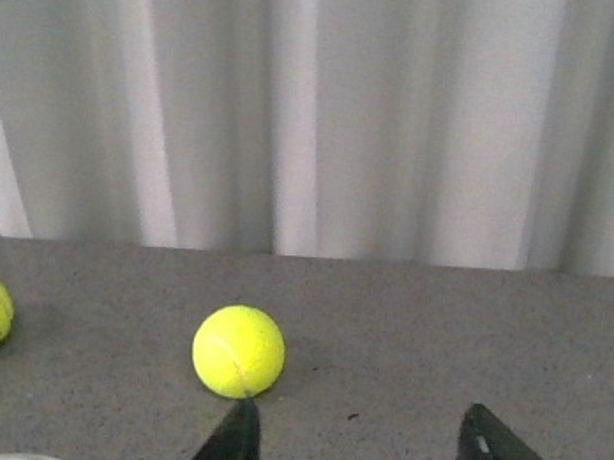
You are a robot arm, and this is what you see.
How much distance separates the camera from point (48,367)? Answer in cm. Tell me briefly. Depth: 54.8 centimeters.
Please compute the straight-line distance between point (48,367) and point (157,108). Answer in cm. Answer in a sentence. I get 24.9 centimeters.
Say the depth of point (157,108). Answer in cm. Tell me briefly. Roughly 64.2 centimeters.
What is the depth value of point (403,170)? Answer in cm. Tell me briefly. Around 69.9 centimeters.
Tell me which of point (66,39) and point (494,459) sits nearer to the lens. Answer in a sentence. Point (494,459) is closer.
